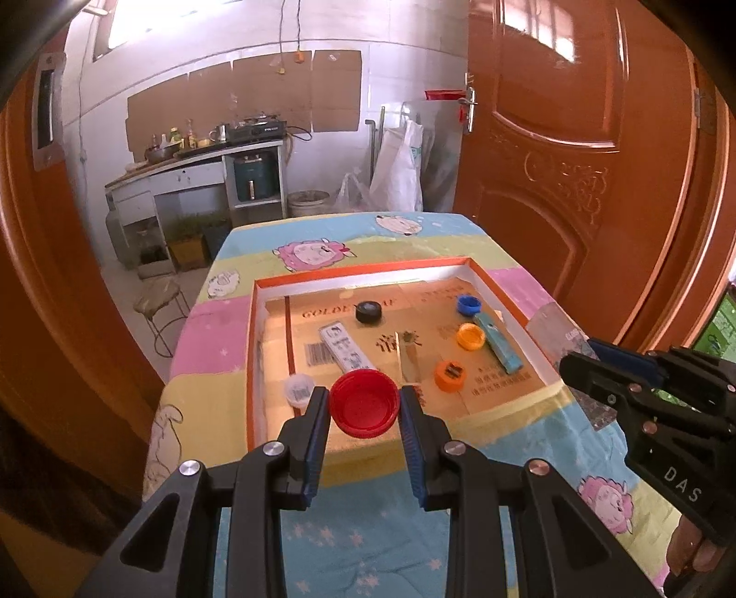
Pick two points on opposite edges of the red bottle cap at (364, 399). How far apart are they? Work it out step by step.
Actual size ≈ 3.0 cm
Edges: (364, 369), (364, 438)
Size in pixels = 438 - 369 = 69 px
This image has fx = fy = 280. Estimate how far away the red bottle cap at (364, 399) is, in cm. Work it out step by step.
Distance = focal length * actual size / size in pixels = 280 * 3.0 / 69 = 12.2 cm
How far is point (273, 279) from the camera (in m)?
0.332
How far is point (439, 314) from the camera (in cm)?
32.7
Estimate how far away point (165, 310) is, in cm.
129.2
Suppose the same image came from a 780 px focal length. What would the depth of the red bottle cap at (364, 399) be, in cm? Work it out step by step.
Distance = focal length * actual size / size in pixels = 780 * 3.0 / 69 = 33.9 cm
